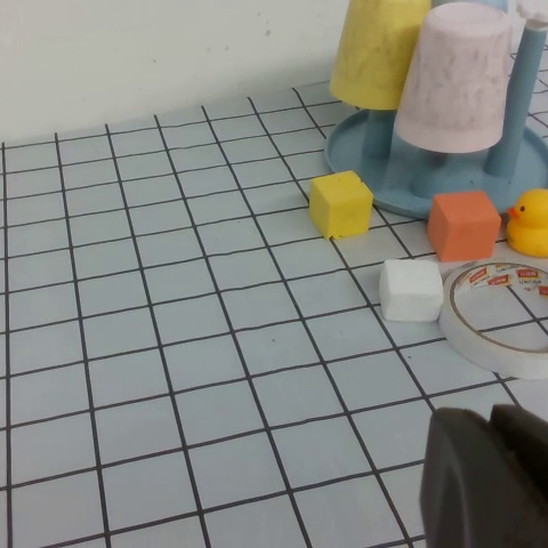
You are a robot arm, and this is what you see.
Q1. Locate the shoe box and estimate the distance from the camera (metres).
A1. I can't answer that: there isn't a shoe box in the photo.

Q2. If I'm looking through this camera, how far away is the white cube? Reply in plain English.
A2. 0.436 m, roughly.

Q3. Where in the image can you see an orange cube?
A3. column 465, row 224

